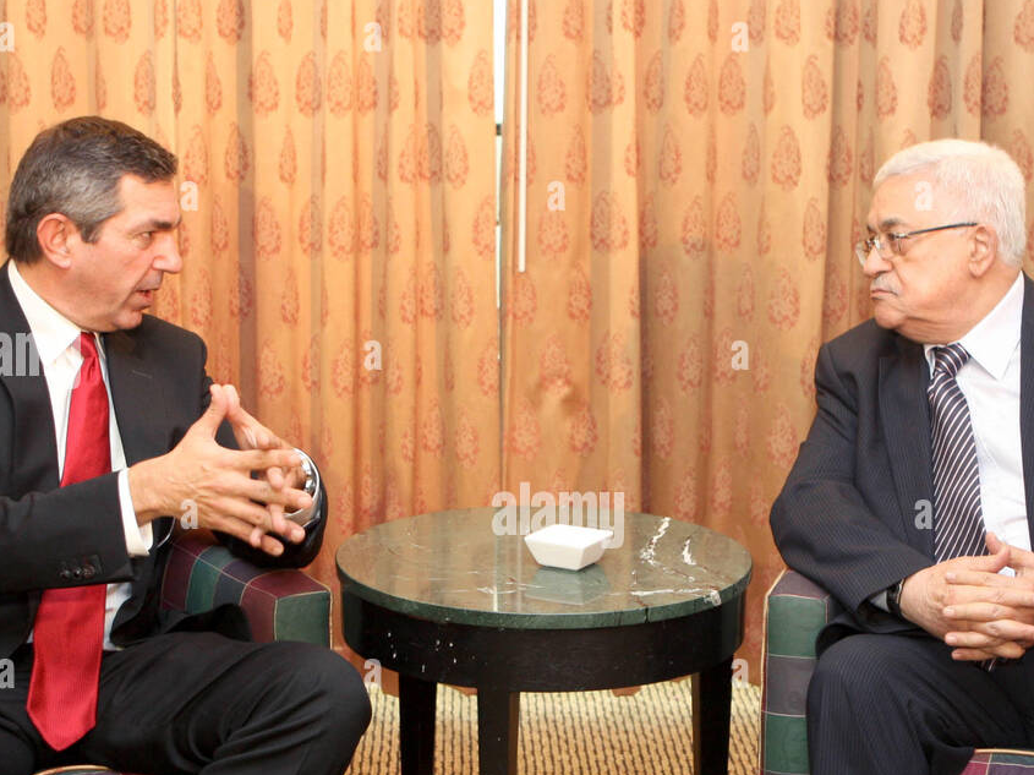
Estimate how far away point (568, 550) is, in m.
2.27
